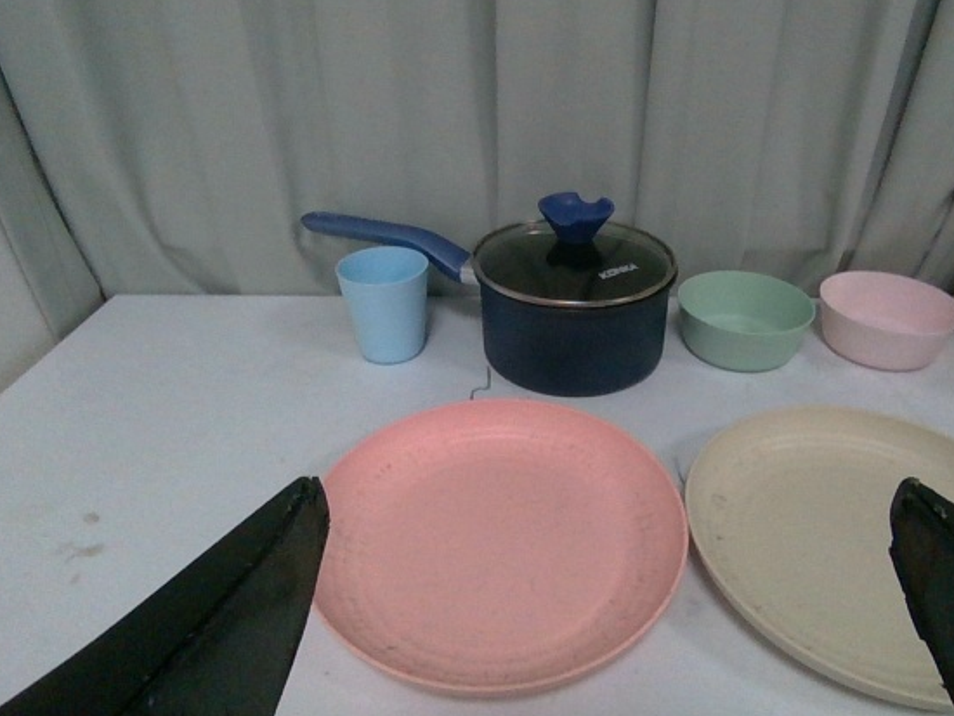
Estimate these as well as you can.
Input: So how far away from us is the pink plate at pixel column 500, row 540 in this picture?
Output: 43 cm.
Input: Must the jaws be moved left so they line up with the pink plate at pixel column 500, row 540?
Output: Yes.
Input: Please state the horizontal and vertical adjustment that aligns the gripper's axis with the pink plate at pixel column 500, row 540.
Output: 3 cm left; 25 cm down.
